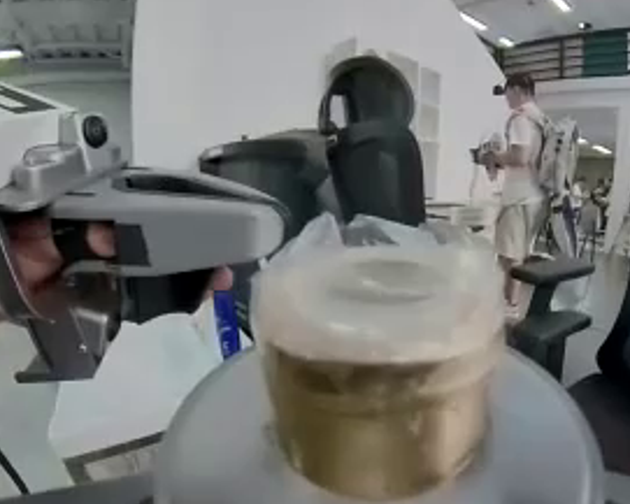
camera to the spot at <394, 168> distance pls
62.7 centimetres.
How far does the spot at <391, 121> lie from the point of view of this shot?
60.9 centimetres.
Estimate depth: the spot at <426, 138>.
278.3 centimetres.
